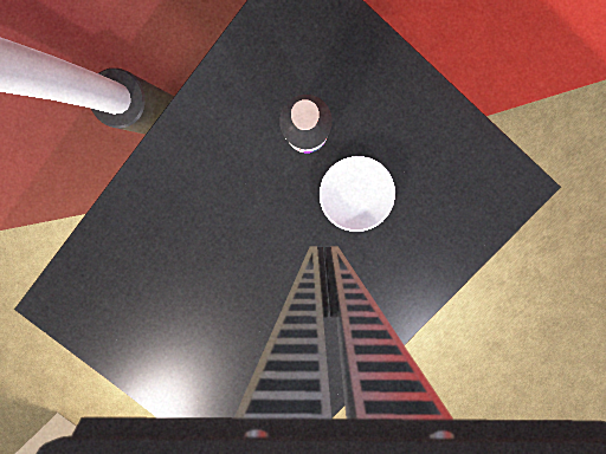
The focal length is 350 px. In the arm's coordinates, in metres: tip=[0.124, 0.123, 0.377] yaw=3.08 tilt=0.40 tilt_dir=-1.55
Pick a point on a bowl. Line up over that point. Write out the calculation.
Bowl: pixel (356, 194)
Spot straight below the gripper: (314, 188)
Gap right in the picture ~ 0.070 m
Gap up in the picture ~ -0.008 m
Picture right, in the arm's axes = (cos(yaw), sin(yaw)) = (cos(3.08), sin(3.08)) = (-0.998, 0.062)
Picture up, in the arm's axes = (-sin(yaw), cos(yaw)) = (-0.062, -0.998)
Move = gap right * picture right + gap up * picture up = 0.070 * (-0.998, 0.062) + (-0.008) * (-0.062, -0.998) = (-0.069, 0.012) m
Target = tip + move = (0.124, 0.123) + (-0.069, 0.012) = (0.055, 0.135) m
Length of the move = sqrt((-0.069)**2 + 0.012**2) = 0.070 m
Already lined up (within 0.02 m)? 0.070 >= 0.02, so no
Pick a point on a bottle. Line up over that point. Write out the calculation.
Bottle: pixel (305, 121)
Spot straight below the gripper: (314, 188)
Gap right in the picture ~ -0.012 m
Gap up in the picture ~ 0.082 m
Picture right, in the arm's axes = (cos(yaw), sin(yaw)) = (cos(3.08), sin(3.08)) = (-0.998, 0.062)
Picture up, in the arm's axes = (-sin(yaw), cos(yaw)) = (-0.062, -0.998)
Move = gap right * picture right + gap up * picture up = -0.012 * (-0.998, 0.062) + 0.082 * (-0.062, -0.998) = (0.007, -0.083) m
Target = tip + move = (0.124, 0.123) + (0.007, -0.083) = (0.131, 0.040) m
Length of the move = sqrt(0.007**2 + (-0.083)**2) = 0.083 m
Already lined up (within 0.02 m)? 0.083 >= 0.02, so no
